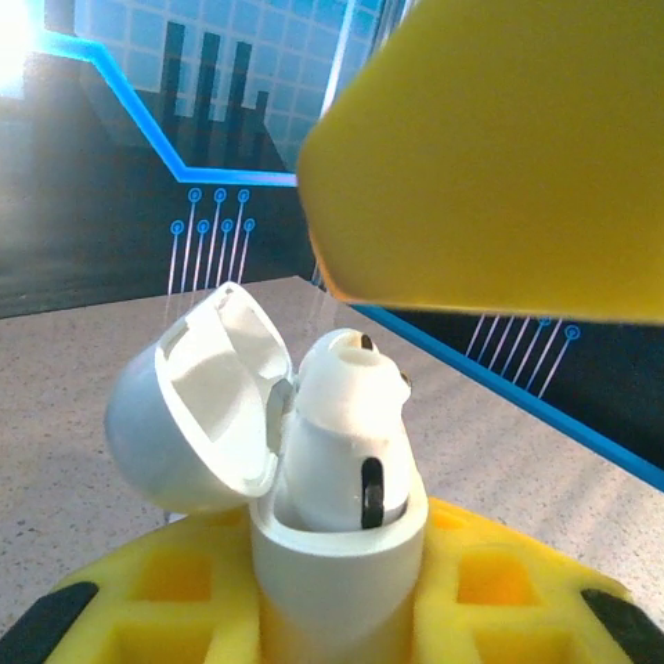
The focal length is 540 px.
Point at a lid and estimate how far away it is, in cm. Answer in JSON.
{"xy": [198, 450], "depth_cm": 5.2}
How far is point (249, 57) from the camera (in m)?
0.595
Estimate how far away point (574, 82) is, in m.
0.033
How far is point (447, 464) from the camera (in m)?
0.496
